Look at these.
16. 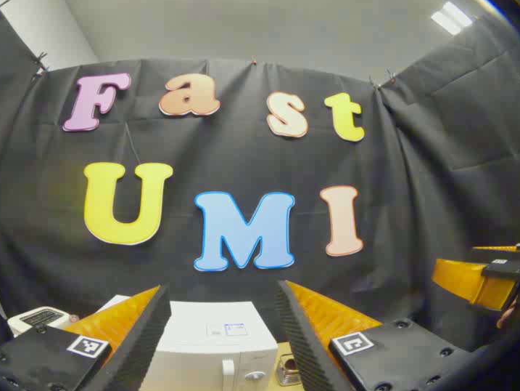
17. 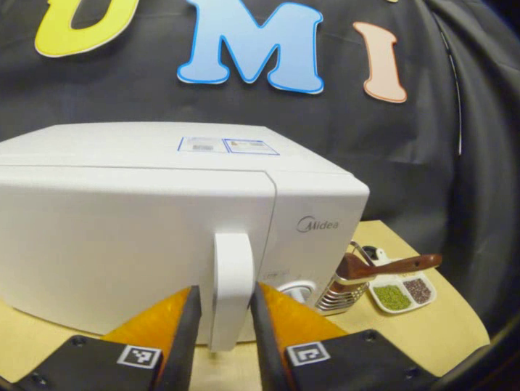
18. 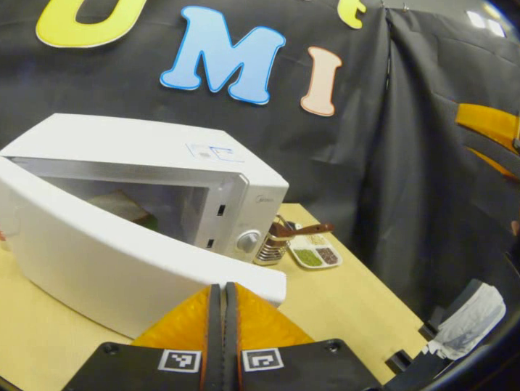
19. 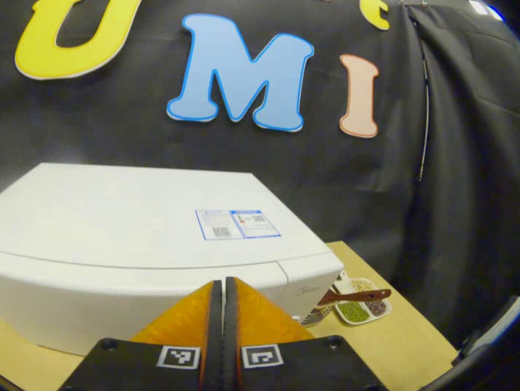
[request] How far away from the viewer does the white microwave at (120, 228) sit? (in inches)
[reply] Roughly 8.3 in.
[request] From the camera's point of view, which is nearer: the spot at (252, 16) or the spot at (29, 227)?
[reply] The spot at (29, 227).
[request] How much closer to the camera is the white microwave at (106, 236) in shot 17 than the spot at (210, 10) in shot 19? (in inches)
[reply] 10.4 in.
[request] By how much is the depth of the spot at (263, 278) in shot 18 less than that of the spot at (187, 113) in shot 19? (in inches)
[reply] 13.1 in.
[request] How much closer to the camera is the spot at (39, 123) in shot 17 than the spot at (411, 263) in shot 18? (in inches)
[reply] 23.1 in.
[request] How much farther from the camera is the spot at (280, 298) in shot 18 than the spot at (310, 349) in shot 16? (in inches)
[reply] 2.9 in.
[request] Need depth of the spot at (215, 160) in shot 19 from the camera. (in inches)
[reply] Roughly 22.3 in.
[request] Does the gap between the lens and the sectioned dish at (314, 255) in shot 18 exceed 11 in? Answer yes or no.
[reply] Yes.
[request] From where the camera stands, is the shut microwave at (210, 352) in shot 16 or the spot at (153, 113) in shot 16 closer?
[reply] The shut microwave at (210, 352) in shot 16.
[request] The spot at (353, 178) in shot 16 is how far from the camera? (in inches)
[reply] Roughly 38.3 in.
